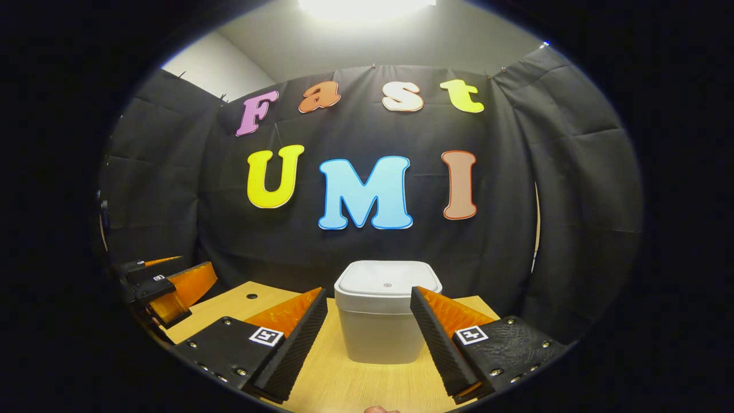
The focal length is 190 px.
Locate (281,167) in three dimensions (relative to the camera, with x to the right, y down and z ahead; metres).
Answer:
(-0.368, -0.218, 0.684)

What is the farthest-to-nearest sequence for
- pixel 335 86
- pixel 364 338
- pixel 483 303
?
pixel 335 86 > pixel 483 303 > pixel 364 338

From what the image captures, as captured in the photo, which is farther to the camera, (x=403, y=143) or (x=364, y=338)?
(x=403, y=143)

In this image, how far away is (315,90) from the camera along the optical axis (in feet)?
2.273

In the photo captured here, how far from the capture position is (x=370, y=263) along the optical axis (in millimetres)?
441

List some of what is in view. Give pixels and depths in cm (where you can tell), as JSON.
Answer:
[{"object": "pale wooden table", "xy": [344, 384]}, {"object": "bin", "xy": [386, 321], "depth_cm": 25.9}, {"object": "black cloth wall", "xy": [172, 189]}]

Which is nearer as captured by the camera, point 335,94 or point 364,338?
point 364,338

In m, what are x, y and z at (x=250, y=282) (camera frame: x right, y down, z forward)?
(-0.624, 0.419, 0.753)

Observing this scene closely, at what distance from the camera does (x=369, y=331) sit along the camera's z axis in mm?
265

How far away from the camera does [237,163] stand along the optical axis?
70.4 cm

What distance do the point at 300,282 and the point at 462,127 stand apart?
1037mm

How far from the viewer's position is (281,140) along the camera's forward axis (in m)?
0.694

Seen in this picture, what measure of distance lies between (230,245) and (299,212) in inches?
18.92

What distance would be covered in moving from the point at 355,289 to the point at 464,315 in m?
0.225

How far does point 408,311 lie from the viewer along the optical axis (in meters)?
0.253

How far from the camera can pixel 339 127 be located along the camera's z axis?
671 millimetres

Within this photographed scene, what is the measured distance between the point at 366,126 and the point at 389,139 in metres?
0.115

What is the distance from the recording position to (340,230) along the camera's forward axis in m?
0.671
